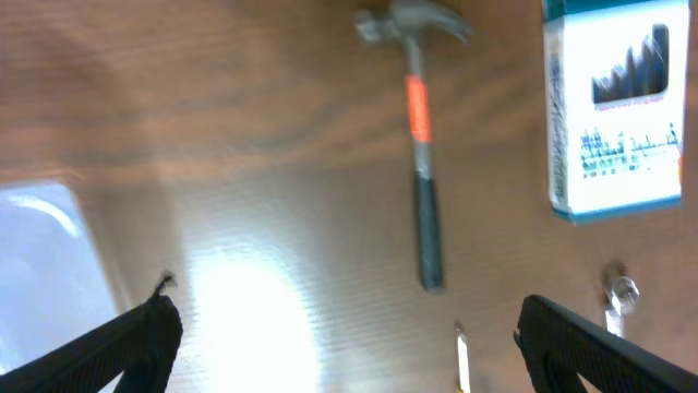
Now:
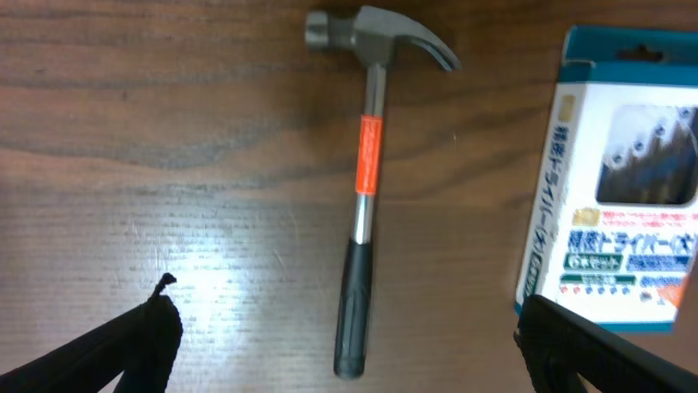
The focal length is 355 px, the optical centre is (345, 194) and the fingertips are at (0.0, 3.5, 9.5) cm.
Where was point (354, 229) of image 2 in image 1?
[418, 170]
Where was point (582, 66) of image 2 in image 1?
[559, 4]
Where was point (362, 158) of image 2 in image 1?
[416, 115]
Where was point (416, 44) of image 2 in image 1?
[439, 27]
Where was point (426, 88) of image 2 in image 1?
[450, 55]
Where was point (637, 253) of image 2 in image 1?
[634, 136]
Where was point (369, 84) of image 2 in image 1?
[410, 62]
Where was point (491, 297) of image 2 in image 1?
[530, 202]
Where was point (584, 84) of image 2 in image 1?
[562, 17]
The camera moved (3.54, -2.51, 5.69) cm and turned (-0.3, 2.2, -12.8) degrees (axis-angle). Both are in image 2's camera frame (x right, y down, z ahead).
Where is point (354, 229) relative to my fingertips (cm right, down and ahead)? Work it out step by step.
Same point in image 1: (418, 170)
Lens distortion: small
With the camera's turn undone = (418, 170) rotated by (0.3, -2.2, 12.8) degrees = (408, 183)
Disparity in x = 408 − 354 = 54 px
Pixels from centre = 408 − 345 = 63 px
Depth = (focal length × move right − pixels from centre × move ahead) / disparity = (355 × 3.54 − 63 × 5.69) / 54 = (1256.7 − 358.47) / 54 = 898.23 / 54 = 16.6 cm
Right of the camera = (x − centre x) × depth / focal length = (354 − 345) × 16.6 / 355 = 0.4 cm
Down from the camera = (y − centre y) × depth / focal length = (229 − 194) × 16.6 / 355 = 1.6 cm
Offset = (right, down, depth) − fingertips = (0.4, 1.6, 16.6) − (0.0, 3.5, 9.5) = (0.4, -1.9, 7.1) cm
Between the fingers? no
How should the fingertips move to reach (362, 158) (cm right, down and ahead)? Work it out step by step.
Same point in image 1: (416, 115)
Lens distortion: small
With the camera's turn undone = (416, 115) rotated by (0.3, -2.2, 12.8) degrees = (418, 130)
Disparity in x = 418 − 362 = 56 px
Pixels from centre = 418 − 345 = 73 px
Depth = (focal length × move right − pixels from centre × move ahead) / disparity = (355 × 3.54 − 73 × 5.69) / 56 = (1256.7 − 415.37) / 56 = 841.33 / 56 = 15.0 cm
Right of the camera = (x − centre x) × depth / focal length = (362 − 345) × 15.0 / 355 = 0.7 cm
Down from the camera = (y − centre y) × depth / focal length = (158 − 194) × 15.0 / 355 = -1.5 cm
Offset = (right, down, depth) − fingertips = (0.7, -1.5, 15.0) − (0.0, 3.5, 9.5) = (0.7, -5.0, 5.5) cm
Between the fingers? no
